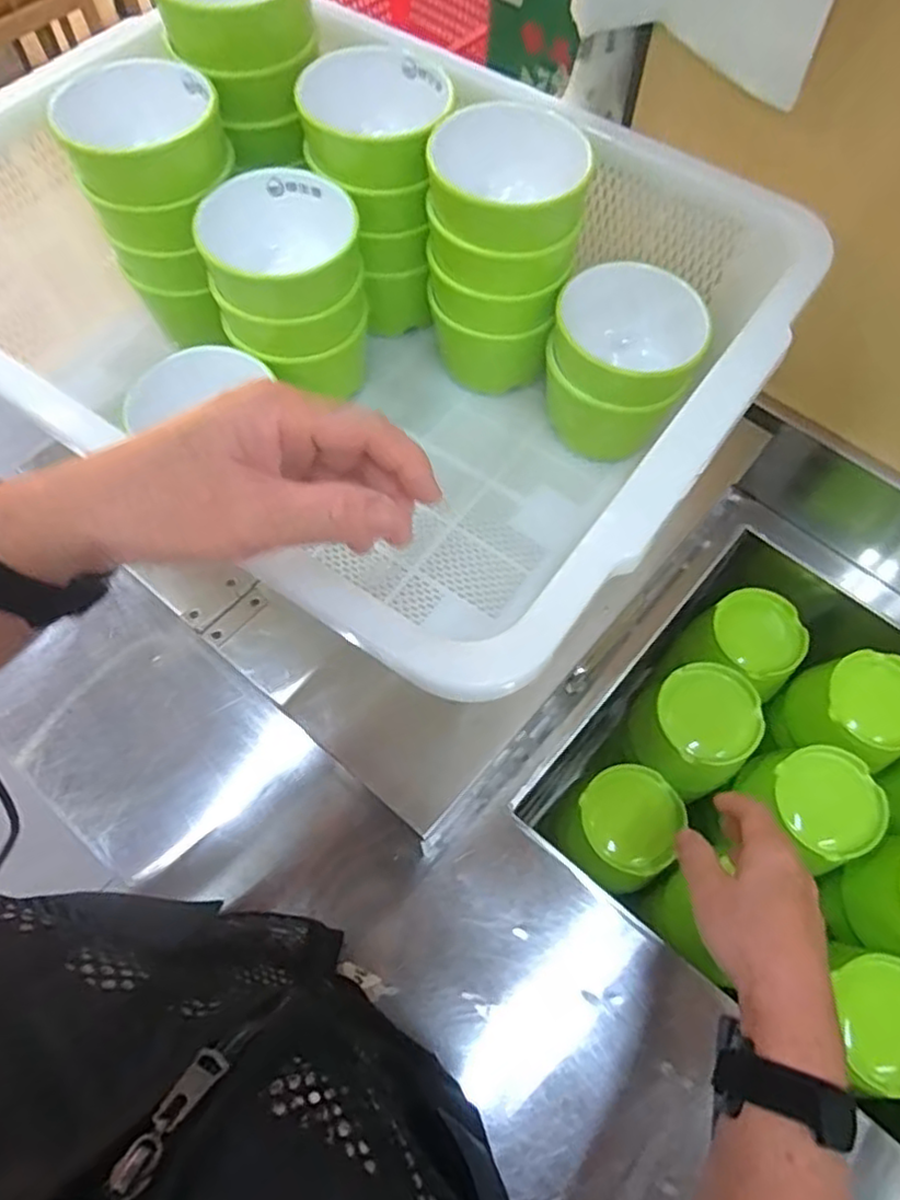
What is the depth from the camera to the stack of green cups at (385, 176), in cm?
54.4
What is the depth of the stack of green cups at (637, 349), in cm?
52.8
